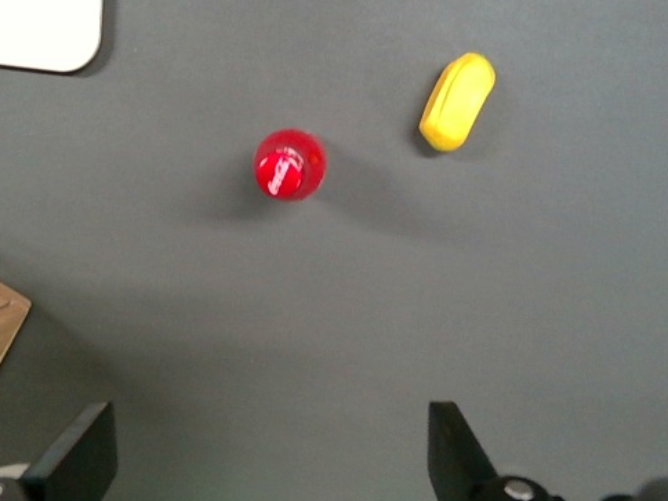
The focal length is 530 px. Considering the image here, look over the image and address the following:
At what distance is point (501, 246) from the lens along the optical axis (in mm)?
506

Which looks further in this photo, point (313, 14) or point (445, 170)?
point (445, 170)

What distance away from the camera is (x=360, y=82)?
46.8 cm

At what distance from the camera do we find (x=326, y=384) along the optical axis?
21.03 inches

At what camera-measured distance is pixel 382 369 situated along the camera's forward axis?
531 mm

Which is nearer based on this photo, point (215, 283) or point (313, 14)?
point (313, 14)

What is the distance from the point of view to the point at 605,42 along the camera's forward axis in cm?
46.6

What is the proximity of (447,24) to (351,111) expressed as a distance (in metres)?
0.11

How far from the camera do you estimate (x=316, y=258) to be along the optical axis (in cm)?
50.4

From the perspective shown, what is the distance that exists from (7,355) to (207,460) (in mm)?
230

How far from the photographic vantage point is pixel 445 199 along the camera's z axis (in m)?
0.49

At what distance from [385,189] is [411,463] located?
283mm

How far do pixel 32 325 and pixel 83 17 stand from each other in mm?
299

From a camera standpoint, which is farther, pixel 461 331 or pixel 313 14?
pixel 461 331

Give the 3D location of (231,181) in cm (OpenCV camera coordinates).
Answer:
(-9.5, -6.4, 48.4)

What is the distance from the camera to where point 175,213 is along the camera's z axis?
1.606ft

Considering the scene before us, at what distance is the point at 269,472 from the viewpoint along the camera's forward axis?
556 mm

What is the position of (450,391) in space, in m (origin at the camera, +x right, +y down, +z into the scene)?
(0.114, 0.139, 0.539)

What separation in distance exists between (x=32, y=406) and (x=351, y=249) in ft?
1.20

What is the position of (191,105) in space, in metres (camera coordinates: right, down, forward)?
(-0.129, -0.131, 0.468)

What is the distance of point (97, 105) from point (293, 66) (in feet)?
0.60
